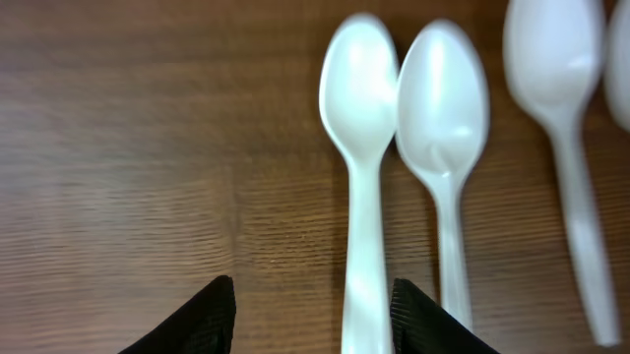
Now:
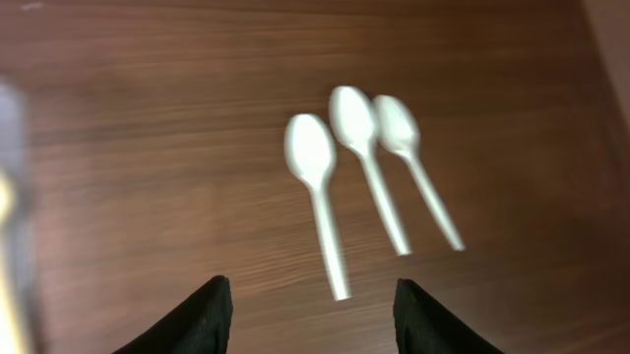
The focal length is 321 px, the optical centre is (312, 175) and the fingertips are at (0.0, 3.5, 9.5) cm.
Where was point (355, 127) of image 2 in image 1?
[550, 66]
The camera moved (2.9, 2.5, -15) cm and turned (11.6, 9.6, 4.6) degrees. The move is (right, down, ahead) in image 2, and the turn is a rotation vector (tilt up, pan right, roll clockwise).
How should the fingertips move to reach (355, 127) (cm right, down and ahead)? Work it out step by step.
Same point in image 1: (550, 66)
Lens distortion: small
Corrected for the turn = (550, 66) rotated by (-11.6, -9.6, -4.6) degrees = (461, 128)
Disparity in x = 461 - 355 = 106 px
Pixels from centre = 461 - 312 = 149 px
Depth = (focal length * move right - pixels from centre * move ahead) / disparity = (321 * 2.9 - 149 * (-15)) / 106 = (930.9 - (-2235)) / 106 = 3165.9 / 106 = 29.9 cm
Right of the camera = (x - centre x) * depth / focal length = (355 - 312) * 29.9 / 321 = 4.0 cm
Down from the camera = (y - centre y) * depth / focal length = (127 - 175) * 29.9 / 321 = -4.5 cm
From the fingertips = (right, down, depth) - fingertips = (4.0, -4.5, 29.9) - (0.0, 3.5, 9.5) = (4.0, -8.0, 20.4) cm
Between the fingers? no
